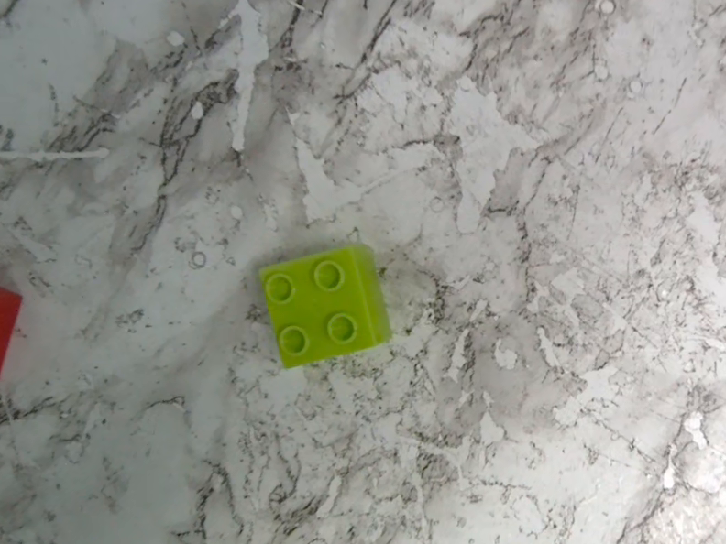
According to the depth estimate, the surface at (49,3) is 9.9 inches from the camera.
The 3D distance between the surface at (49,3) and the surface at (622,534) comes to 10.1 inches.
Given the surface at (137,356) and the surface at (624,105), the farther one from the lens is the surface at (137,356).
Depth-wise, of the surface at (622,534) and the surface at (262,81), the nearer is the surface at (622,534).
